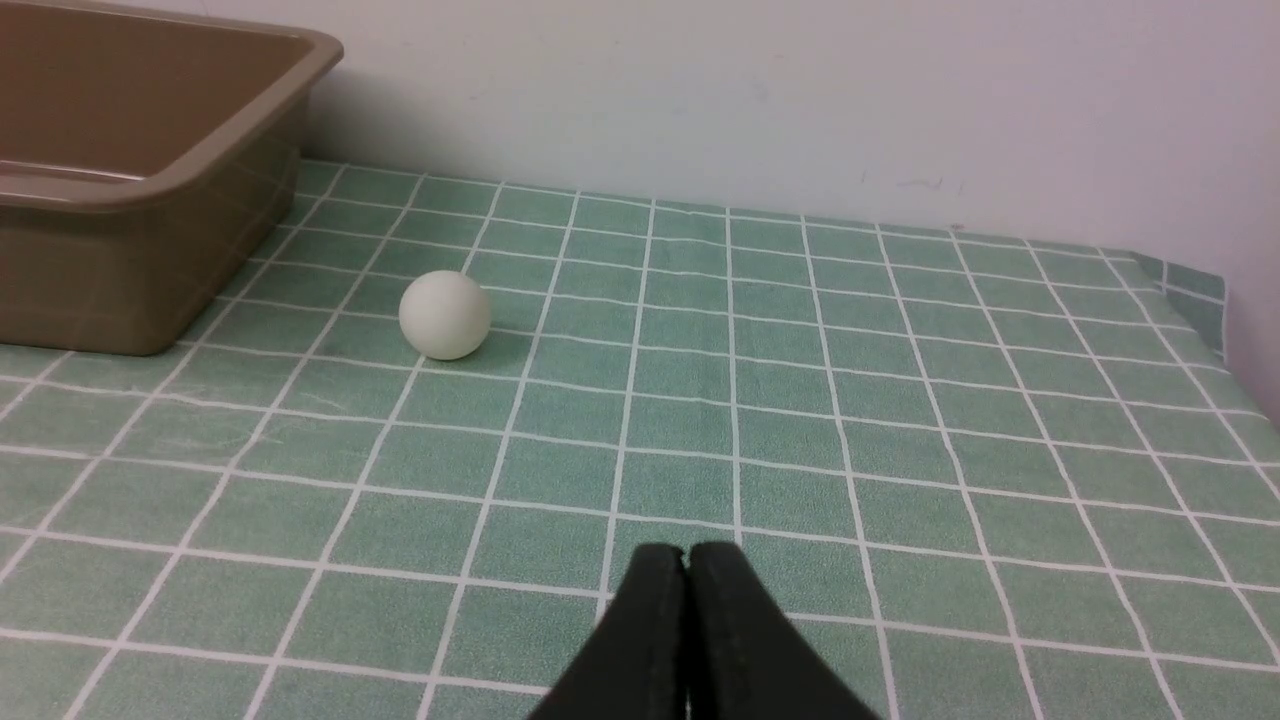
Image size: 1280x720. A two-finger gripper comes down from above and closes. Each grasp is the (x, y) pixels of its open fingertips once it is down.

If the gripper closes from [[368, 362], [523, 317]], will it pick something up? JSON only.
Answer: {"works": true}

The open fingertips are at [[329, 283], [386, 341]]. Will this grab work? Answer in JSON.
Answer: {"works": false, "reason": "finger_hits_object"}

